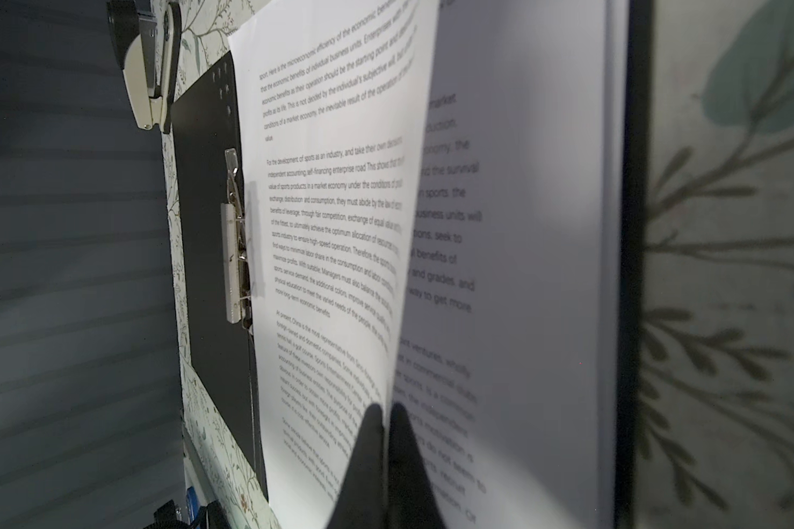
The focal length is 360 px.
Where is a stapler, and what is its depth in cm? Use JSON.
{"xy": [132, 26], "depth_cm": 36.3}
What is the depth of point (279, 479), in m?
0.240
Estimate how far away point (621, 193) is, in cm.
7.7
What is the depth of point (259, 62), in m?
0.212
